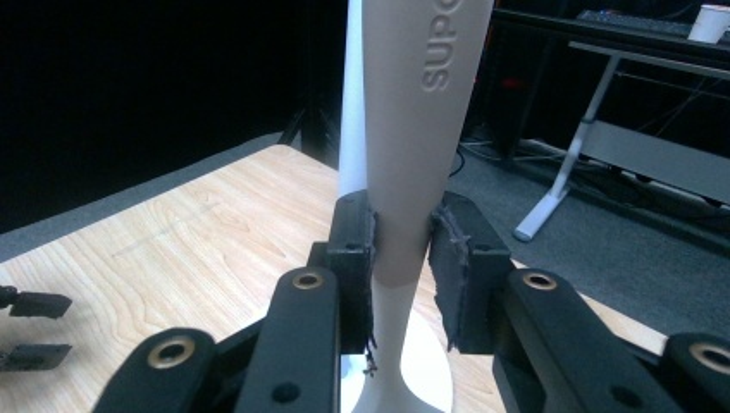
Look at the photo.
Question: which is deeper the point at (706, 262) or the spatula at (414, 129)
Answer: My answer is the point at (706, 262).

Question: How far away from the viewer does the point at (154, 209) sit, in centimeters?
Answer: Its depth is about 53.0 cm.

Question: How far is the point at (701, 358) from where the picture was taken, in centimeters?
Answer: About 5.5 cm.

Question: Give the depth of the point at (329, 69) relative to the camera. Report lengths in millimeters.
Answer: Depth: 1527 mm.

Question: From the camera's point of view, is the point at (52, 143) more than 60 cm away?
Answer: yes

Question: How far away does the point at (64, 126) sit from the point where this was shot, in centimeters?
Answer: I'd say 106.6 cm.

